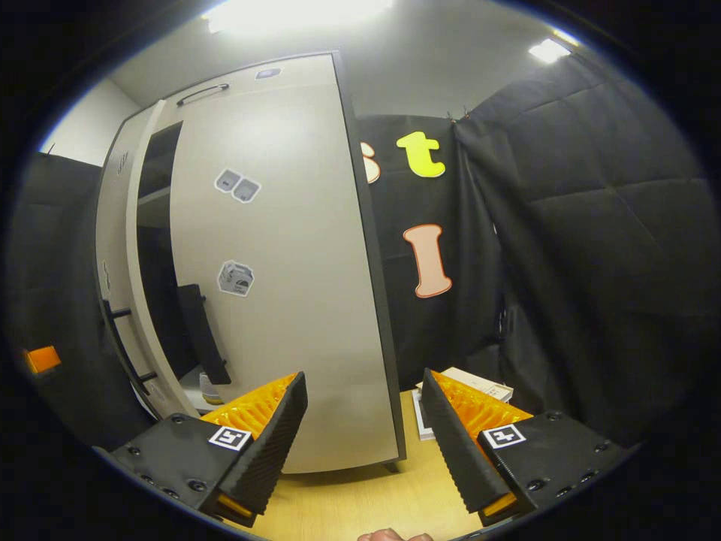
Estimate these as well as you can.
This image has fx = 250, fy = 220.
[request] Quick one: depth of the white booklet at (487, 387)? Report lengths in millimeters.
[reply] 550 millimetres.
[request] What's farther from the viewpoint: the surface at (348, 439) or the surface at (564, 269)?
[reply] The surface at (564, 269).
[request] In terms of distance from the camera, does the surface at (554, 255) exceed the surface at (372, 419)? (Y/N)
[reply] Y.
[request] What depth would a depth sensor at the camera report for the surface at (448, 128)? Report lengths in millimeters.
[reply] 899 millimetres.
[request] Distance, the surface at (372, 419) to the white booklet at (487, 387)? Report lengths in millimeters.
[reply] 443 millimetres.
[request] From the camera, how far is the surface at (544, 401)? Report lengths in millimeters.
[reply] 587 millimetres.
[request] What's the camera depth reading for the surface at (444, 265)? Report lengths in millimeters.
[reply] 863 millimetres.
